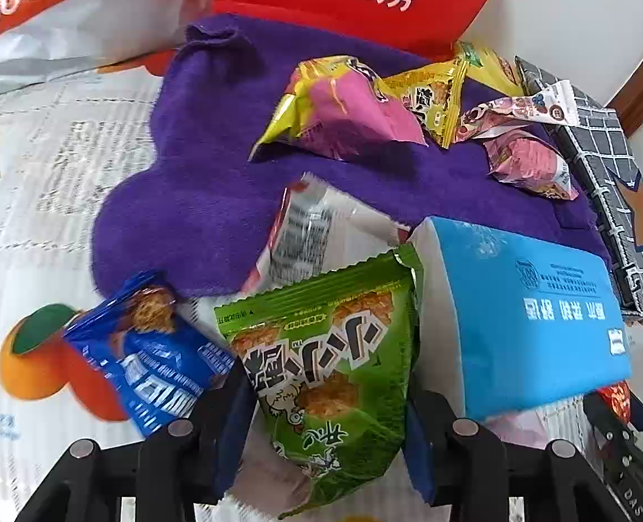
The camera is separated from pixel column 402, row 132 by 6.0 inches.
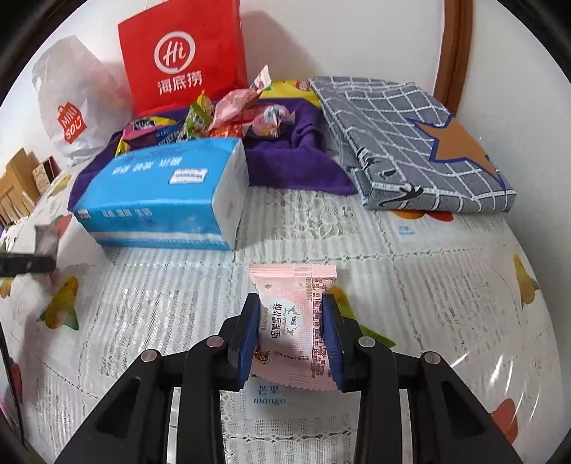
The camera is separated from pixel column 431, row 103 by 11.5 inches.
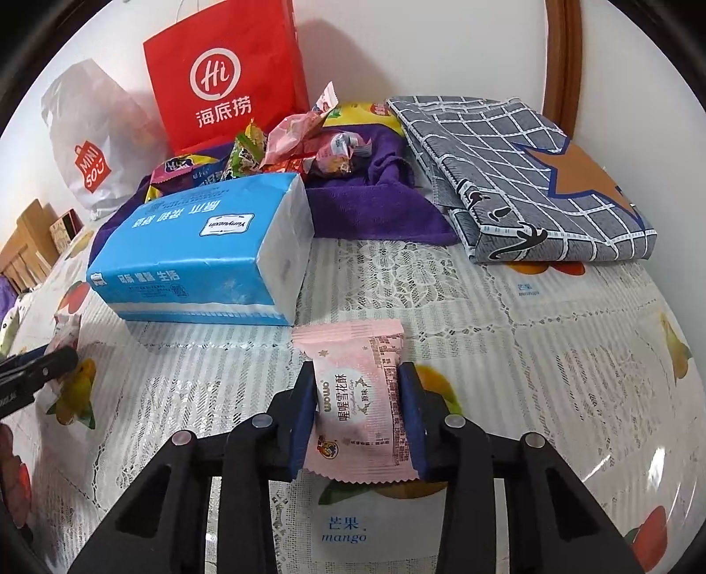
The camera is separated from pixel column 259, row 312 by 5.3 inches.
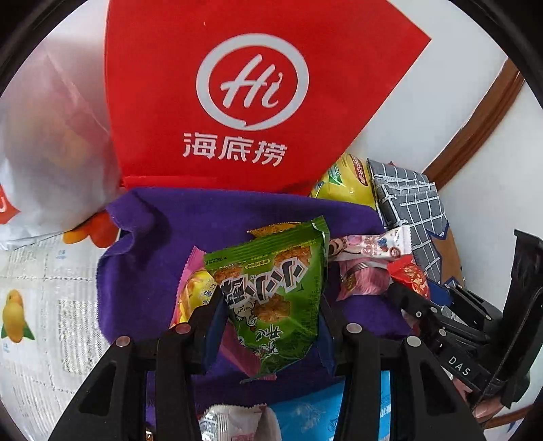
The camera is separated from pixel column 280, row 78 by 4.7 inches.
